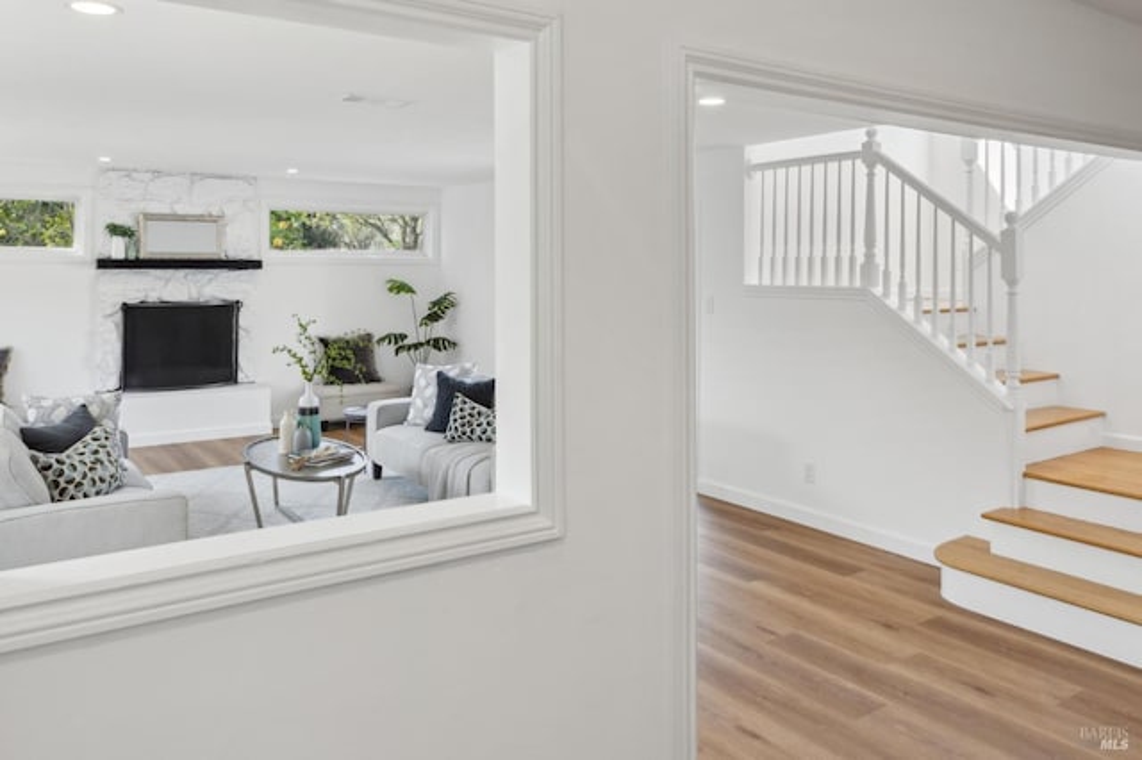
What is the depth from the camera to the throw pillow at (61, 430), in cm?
389.4
